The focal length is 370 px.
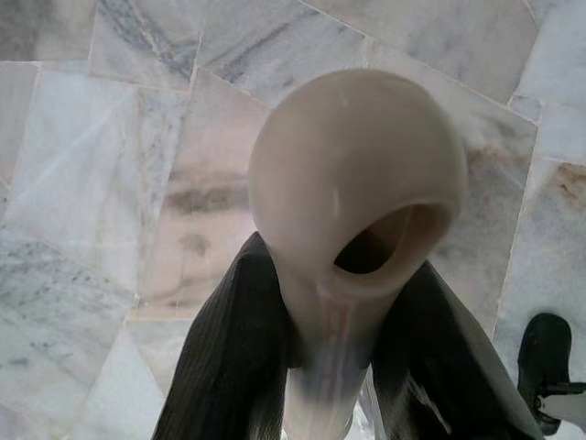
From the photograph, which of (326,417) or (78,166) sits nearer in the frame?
(326,417)

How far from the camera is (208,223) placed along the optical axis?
0.708 m

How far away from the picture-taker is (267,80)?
70.4 cm

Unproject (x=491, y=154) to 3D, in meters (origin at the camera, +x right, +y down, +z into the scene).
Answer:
(0.345, -0.112, 0.662)

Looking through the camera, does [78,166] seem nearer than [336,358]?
No

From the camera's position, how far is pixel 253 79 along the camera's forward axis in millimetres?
707

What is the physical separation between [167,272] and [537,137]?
71.8cm

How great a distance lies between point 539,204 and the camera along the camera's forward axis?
2.135ft

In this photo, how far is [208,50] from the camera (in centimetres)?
71.9

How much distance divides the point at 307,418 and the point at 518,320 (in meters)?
0.679

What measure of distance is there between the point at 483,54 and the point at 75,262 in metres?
0.864

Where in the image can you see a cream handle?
(352,211)

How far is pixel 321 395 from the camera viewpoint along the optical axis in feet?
0.279

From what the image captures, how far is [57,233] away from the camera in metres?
0.740

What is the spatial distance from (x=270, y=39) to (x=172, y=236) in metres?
0.416

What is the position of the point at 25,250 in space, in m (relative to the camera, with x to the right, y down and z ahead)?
(-0.544, 0.066, 0.745)

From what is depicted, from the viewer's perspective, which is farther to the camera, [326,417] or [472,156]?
[472,156]

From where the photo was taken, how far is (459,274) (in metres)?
0.654
